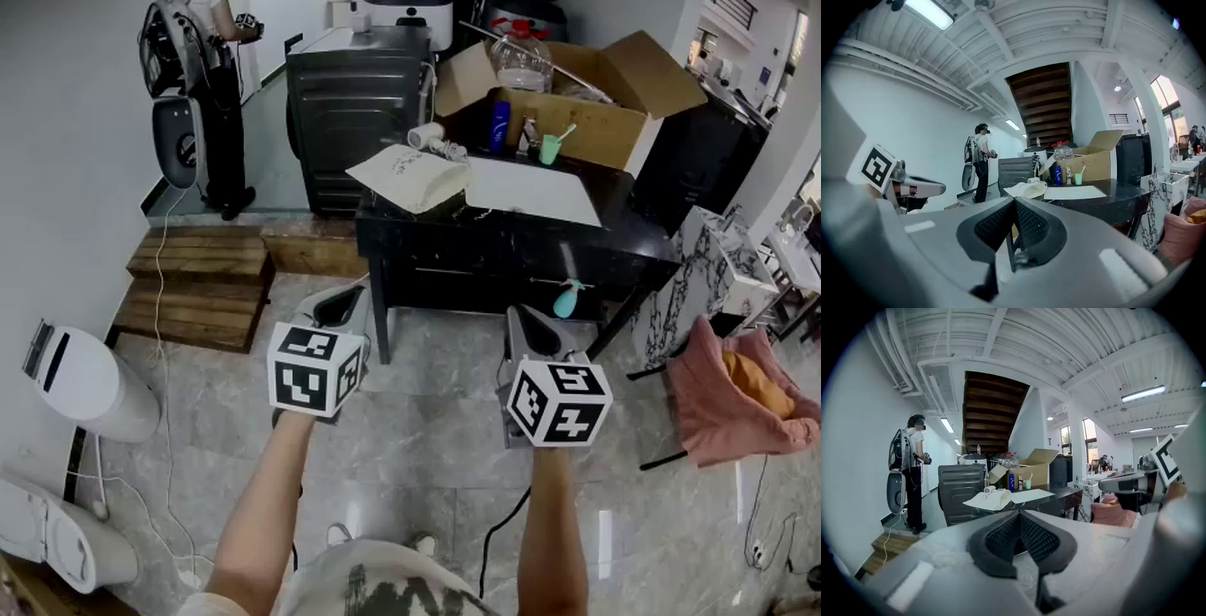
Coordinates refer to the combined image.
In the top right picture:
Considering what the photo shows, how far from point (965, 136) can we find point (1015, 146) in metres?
3.042

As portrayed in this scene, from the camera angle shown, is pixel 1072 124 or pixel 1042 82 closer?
pixel 1042 82

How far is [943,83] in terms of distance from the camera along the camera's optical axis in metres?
1.163

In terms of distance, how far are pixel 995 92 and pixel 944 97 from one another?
121.5 cm

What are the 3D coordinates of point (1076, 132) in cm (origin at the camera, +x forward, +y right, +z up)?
(195.9, 150.7, 50.8)

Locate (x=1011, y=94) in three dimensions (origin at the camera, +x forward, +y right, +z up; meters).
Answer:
(1.916, -0.072, 1.358)

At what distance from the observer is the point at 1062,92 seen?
1.614 metres

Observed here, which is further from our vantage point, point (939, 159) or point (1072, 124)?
point (1072, 124)

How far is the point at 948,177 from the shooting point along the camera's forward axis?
5.471 feet

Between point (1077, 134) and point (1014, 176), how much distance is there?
6.110ft

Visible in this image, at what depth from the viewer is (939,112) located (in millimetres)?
1529

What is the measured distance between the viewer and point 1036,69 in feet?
4.544

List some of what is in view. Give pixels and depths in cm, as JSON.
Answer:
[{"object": "bag", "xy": [1028, 190], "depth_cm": 56.8}, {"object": "dryer", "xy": [1033, 179], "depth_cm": 84.2}]

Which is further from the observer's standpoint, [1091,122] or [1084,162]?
[1091,122]

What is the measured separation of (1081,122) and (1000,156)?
2882mm

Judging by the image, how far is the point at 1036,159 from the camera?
1.183 metres

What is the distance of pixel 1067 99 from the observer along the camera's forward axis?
1689mm

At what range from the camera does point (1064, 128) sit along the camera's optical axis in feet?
7.645
